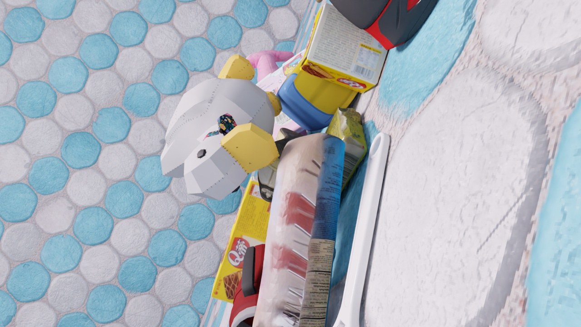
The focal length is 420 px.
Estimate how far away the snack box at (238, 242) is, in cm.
78.3
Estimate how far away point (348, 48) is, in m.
0.557
